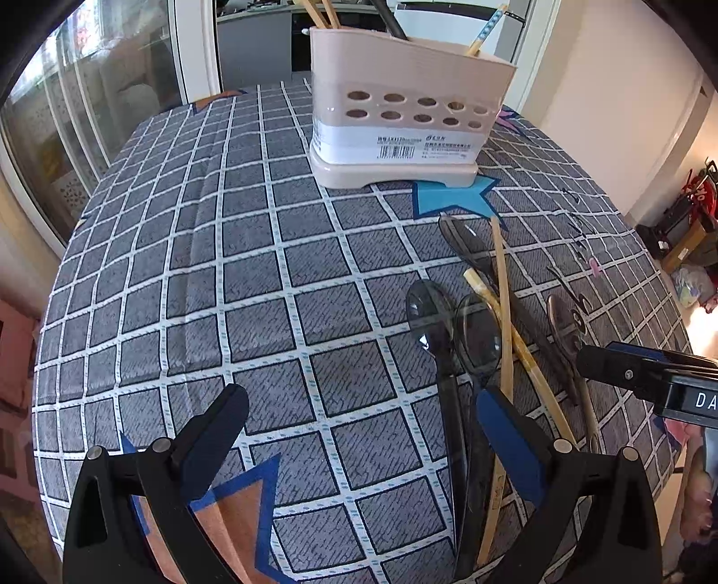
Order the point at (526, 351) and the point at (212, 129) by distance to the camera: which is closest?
point at (526, 351)
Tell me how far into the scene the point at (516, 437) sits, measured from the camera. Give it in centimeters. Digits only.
7.0
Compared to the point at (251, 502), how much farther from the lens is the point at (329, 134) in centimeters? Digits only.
7.1
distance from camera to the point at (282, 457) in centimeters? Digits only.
11.8
